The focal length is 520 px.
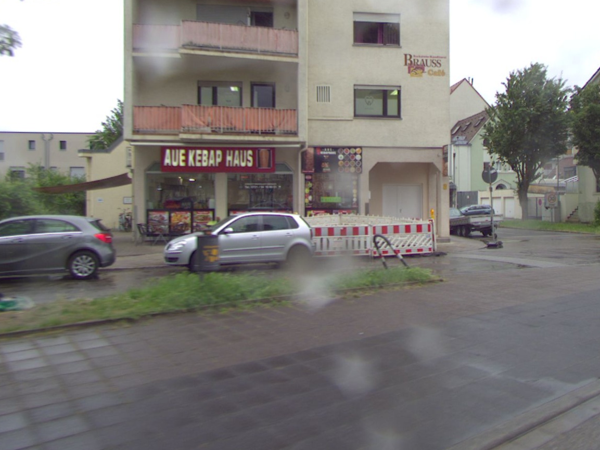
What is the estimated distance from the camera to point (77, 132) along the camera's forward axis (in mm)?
62095

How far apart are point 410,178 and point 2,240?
1533 cm

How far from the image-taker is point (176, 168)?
19.5 meters

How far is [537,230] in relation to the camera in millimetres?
26901

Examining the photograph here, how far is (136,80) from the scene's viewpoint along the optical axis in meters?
18.8

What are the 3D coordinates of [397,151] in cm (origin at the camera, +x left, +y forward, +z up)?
(-387, 2015, 283)

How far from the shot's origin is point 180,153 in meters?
19.4

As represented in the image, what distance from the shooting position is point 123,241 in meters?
19.4

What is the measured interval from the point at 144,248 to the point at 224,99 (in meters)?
6.17

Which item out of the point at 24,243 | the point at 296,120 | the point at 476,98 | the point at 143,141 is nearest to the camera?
the point at 24,243

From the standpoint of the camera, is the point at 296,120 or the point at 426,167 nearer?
the point at 296,120

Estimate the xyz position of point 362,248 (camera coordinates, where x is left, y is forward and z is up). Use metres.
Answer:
(-1.95, 15.91, -0.70)

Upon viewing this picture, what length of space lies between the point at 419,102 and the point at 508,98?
22.2 m

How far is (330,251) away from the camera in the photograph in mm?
15665

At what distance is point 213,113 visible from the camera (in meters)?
18.0

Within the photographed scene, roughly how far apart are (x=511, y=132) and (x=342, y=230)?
80.3ft

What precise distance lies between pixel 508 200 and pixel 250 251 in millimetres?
41404

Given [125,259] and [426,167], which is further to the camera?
[426,167]

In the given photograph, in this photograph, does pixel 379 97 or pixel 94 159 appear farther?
pixel 94 159

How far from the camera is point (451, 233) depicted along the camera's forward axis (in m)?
25.0

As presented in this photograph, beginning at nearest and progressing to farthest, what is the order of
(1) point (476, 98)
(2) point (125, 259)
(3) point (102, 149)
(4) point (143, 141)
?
(2) point (125, 259) → (4) point (143, 141) → (3) point (102, 149) → (1) point (476, 98)

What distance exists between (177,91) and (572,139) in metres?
22.3

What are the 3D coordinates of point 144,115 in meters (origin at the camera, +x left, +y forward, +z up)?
(5.40, 18.25, 3.68)
